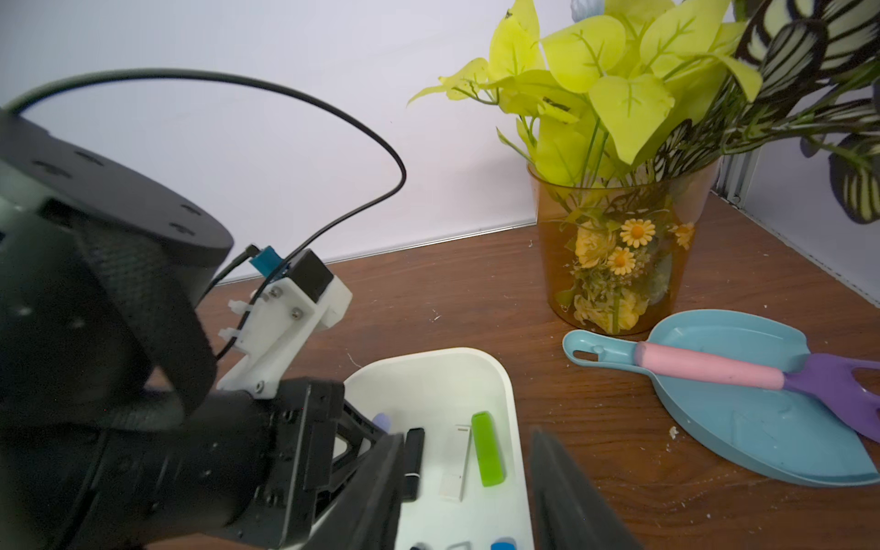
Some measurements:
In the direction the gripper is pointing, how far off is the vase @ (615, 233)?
20.0 centimeters ahead.
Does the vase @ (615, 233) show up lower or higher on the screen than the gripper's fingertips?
In the picture, the vase @ (615, 233) appears higher than the gripper's fingertips.
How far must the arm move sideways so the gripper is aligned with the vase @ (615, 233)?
Maybe 14.1 centimeters right.
